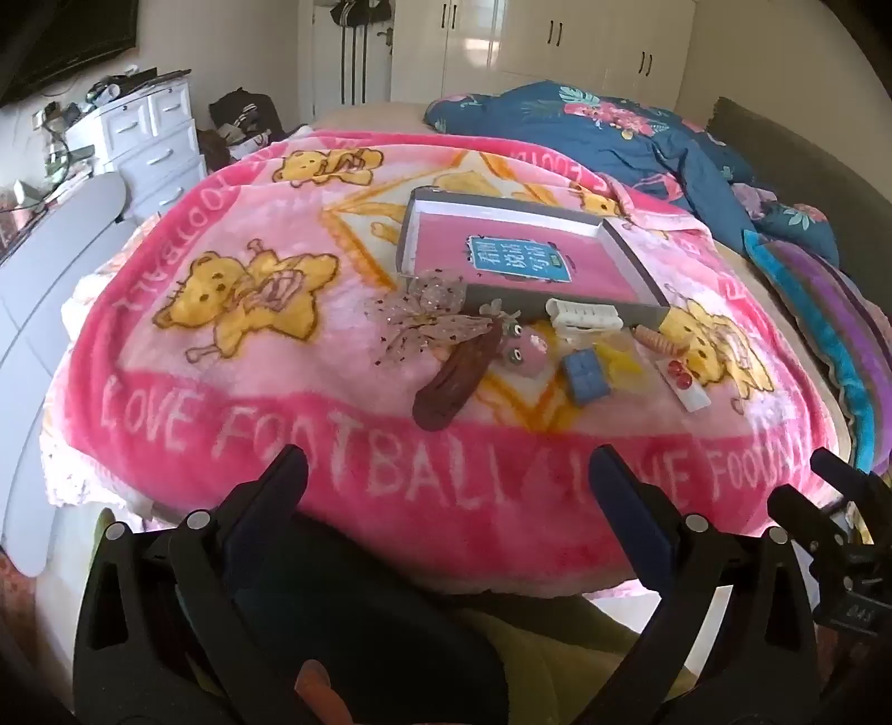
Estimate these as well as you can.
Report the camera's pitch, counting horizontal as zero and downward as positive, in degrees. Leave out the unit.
50
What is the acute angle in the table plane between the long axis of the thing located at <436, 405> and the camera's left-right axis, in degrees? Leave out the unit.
58
